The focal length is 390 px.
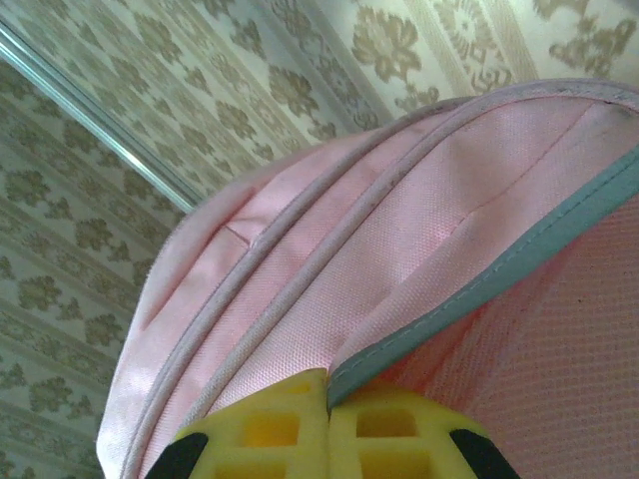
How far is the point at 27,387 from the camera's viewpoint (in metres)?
0.706

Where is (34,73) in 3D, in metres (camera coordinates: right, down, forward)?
(-0.518, -0.298, 0.693)

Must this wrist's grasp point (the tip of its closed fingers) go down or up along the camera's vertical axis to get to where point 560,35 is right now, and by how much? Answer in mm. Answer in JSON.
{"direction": "up", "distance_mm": 174}

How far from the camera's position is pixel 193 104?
1.896 feet

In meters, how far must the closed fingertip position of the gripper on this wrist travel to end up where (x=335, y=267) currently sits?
0.032

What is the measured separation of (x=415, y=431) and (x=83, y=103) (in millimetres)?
872

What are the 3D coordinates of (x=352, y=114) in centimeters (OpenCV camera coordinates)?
(3.3, -13.7, 42.6)

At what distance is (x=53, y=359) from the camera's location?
0.732m

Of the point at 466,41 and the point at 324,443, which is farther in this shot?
the point at 466,41

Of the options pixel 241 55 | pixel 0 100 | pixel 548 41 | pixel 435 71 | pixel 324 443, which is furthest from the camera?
pixel 0 100

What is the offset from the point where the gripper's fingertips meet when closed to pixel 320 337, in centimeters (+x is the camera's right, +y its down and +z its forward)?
(-0.2, -1.0, 0.8)

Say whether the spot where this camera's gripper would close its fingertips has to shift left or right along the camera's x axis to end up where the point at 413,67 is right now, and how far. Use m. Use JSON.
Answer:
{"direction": "right", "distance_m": 0.079}

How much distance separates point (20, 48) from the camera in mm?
677

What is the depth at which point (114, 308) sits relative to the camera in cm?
79.7

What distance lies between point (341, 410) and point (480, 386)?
0.047m

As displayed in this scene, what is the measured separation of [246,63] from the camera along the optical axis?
0.447 meters

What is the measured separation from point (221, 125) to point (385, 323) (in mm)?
565

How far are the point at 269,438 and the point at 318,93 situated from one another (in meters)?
0.407

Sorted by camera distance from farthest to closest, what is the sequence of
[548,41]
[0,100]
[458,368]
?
[0,100], [548,41], [458,368]

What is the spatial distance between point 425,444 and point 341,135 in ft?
1.420

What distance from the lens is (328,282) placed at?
10.9 centimetres

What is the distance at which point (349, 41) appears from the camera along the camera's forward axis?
35.3cm

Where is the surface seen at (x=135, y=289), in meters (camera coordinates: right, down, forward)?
(-0.398, 0.108, 0.823)

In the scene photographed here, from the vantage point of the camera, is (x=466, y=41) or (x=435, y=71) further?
(x=435, y=71)

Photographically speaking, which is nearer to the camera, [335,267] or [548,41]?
[335,267]

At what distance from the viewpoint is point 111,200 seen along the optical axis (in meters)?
0.792

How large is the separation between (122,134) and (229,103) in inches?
14.68
